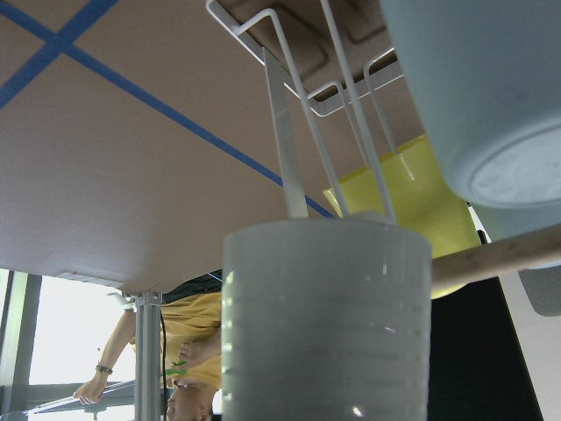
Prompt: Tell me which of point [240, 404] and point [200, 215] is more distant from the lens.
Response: Point [200, 215], it's more distant.

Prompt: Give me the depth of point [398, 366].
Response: About 10.6 centimeters.

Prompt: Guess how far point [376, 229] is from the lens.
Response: The camera is 10.8 centimeters from point [376, 229].

